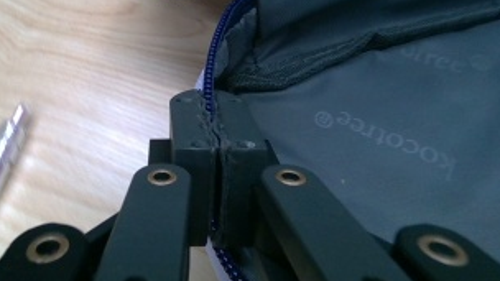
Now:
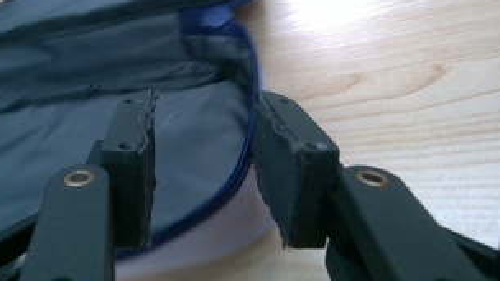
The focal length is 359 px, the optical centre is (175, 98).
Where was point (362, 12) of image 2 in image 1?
out of view
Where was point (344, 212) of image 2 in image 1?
on the gripper
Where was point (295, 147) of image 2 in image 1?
on the gripper
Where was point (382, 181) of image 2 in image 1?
on the gripper
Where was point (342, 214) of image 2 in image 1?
on the gripper
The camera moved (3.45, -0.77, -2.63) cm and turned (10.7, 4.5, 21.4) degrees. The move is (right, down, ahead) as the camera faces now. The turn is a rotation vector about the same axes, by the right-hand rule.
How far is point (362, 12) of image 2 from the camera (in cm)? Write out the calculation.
Match in image 1: out of view, so can't triangulate
Estimated depth ~ 19.0 cm
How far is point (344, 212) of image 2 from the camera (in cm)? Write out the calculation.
Match in image 1: it moves with the camera, so can't triangulate
Estimated depth ~ 6.7 cm
